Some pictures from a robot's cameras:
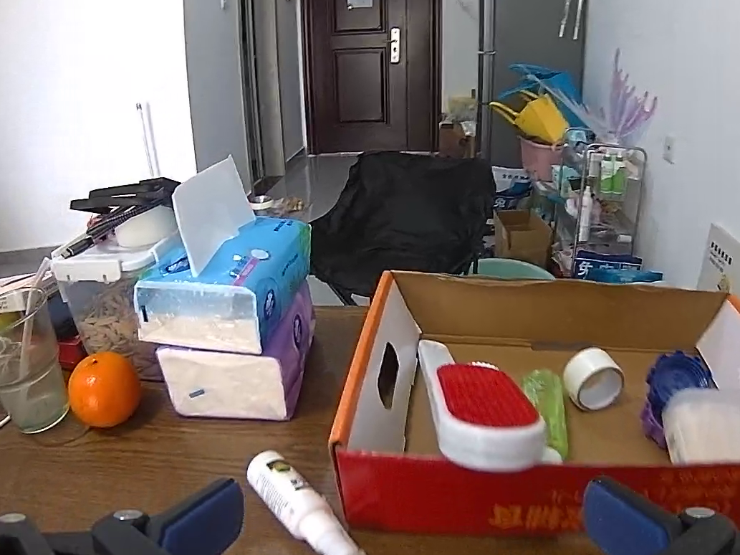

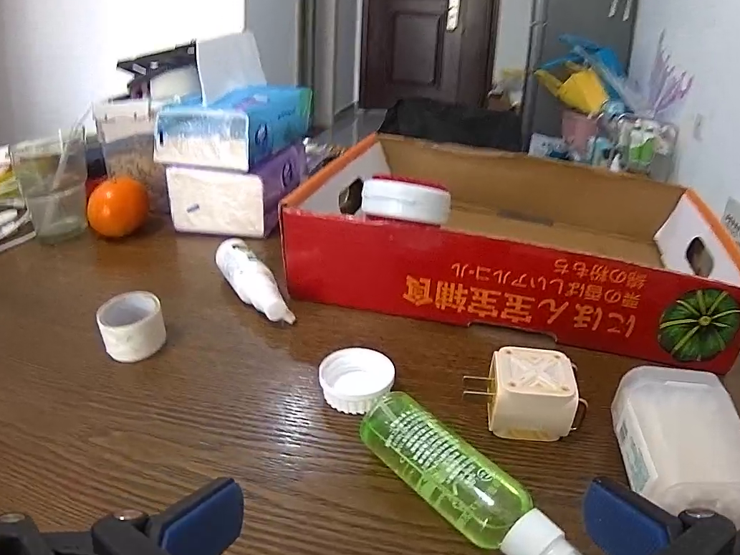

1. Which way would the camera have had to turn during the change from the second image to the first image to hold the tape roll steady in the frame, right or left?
right
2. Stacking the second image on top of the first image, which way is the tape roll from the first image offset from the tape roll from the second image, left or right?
right
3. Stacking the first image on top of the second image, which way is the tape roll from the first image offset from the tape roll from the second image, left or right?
right
